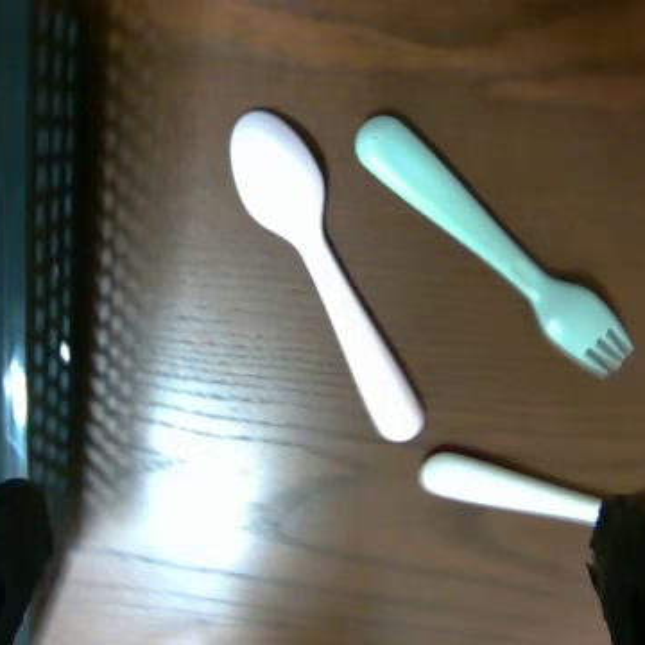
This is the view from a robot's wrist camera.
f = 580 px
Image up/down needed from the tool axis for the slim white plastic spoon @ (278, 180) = Up.
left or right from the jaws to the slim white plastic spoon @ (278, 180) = Left.
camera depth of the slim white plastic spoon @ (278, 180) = 0.24 m.
